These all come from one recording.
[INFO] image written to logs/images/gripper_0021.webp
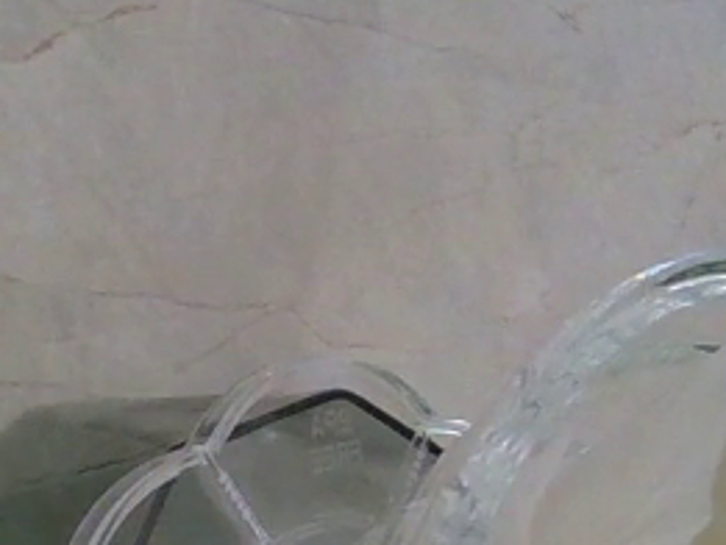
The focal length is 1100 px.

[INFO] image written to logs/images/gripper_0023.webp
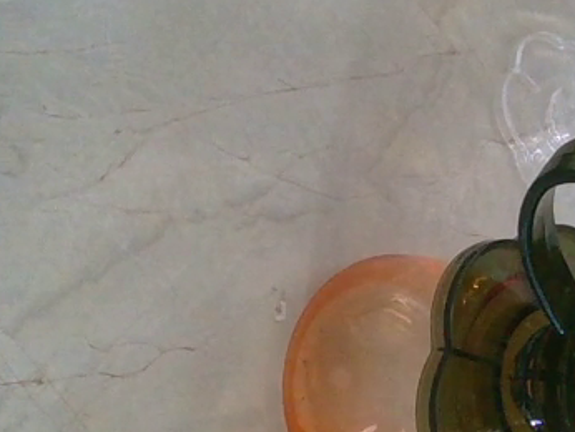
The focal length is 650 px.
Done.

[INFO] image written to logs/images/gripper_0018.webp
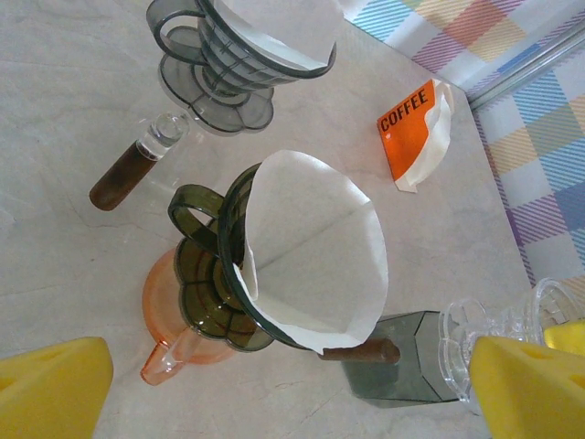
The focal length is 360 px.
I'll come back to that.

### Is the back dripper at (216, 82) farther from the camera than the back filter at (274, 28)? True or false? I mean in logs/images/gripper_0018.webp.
True.

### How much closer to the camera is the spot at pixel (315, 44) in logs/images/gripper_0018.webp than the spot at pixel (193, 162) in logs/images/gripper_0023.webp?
1.6 in.

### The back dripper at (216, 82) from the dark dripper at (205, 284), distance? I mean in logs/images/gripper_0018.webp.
Approx. 5.5 in.

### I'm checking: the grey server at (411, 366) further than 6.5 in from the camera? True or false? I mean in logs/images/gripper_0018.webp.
True.

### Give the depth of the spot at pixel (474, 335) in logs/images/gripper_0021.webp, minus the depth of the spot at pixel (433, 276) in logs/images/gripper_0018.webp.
-7.8 in.

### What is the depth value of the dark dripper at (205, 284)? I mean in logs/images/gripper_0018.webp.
Approx. 9.1 in.

